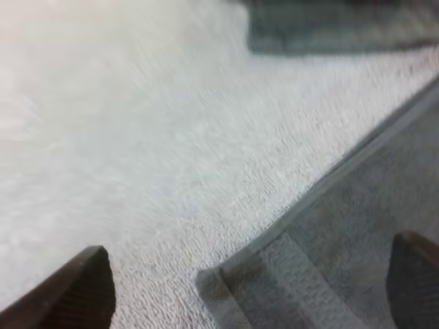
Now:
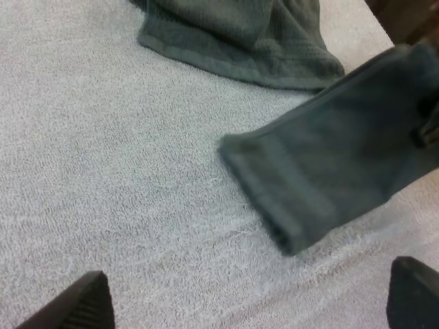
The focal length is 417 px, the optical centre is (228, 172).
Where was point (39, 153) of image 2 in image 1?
[176, 242]
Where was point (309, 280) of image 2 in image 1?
out of view
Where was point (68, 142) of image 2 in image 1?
[205, 216]
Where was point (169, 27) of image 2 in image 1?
[282, 15]
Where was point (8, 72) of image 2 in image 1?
[116, 150]
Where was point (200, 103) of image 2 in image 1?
[353, 104]
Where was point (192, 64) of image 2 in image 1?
[326, 52]
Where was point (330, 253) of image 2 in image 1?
out of view
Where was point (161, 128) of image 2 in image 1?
[312, 158]
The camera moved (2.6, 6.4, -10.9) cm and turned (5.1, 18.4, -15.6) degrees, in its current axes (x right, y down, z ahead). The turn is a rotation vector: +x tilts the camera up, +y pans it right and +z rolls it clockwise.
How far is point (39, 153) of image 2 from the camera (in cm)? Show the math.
Same point in image 1: (176, 242)
Lens distortion: small
Without the rotation = (176, 242) rotated by (-5.1, -18.4, 15.6) degrees = (3, 252)
Disparity in y = 252 − 153 = 99 px
Pixels from centre = 252 − 172 = 80 px
Depth = (focal length × move down − pixels from centre × move ahead) ÷ disparity = (417 × 6.4 − 80 × (-10.9)) ÷ 99 = (2668.8 − (-872)) ÷ 99 = 3540.8 ÷ 99 = 35.8 cm
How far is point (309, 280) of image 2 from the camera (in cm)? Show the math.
Same point in image 1: out of view, so can't triangulate
Depth ≈ 41.1 cm
